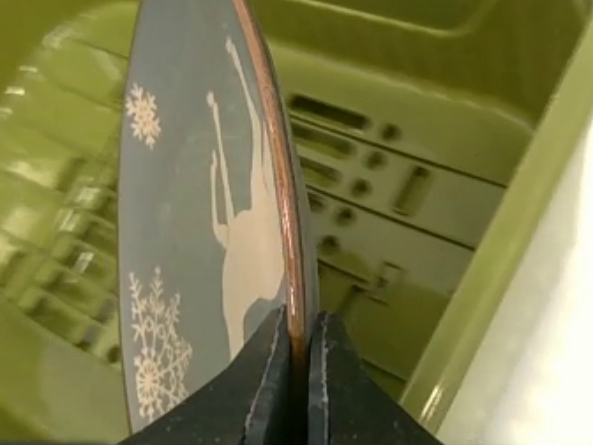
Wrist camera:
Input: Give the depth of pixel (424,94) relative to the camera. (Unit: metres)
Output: 0.325 m.
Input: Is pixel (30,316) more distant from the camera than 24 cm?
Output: Yep.
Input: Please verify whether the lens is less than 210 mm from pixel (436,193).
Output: Nope.
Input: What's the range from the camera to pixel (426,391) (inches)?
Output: 5.8 in.
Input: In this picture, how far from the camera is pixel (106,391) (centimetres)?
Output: 32.5 cm.
